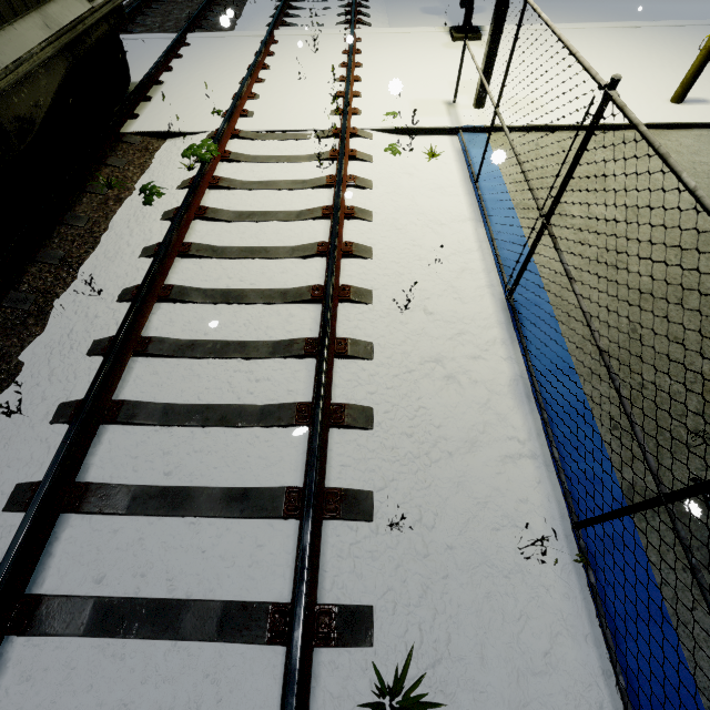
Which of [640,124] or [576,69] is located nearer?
[640,124]

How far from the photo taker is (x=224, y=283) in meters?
4.32

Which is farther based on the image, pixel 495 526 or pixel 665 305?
pixel 665 305

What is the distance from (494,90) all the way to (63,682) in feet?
32.7

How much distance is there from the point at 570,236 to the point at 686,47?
7.87 m

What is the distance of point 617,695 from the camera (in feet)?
7.55

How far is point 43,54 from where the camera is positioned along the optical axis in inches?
190

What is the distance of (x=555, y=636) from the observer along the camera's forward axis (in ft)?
8.14

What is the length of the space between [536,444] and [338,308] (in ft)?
7.86

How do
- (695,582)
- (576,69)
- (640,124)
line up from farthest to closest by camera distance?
(576,69) → (695,582) → (640,124)

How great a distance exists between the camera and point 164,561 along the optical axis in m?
2.70

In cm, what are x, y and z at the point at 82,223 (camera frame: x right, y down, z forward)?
(-391, -189, 510)

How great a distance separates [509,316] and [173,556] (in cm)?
396

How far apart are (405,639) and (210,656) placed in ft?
4.34

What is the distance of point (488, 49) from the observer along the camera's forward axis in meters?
5.89

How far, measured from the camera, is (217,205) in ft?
17.0

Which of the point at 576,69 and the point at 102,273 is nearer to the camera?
the point at 102,273

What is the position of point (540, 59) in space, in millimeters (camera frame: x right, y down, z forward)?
(4122, -6558, 7875)

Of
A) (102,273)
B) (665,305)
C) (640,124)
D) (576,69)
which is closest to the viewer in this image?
(640,124)

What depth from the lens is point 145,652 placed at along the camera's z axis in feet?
7.91

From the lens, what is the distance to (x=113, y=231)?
16.7ft

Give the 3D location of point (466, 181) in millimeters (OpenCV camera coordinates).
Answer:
(1756, -2734, 5590)

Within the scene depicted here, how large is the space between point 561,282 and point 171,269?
15.8ft
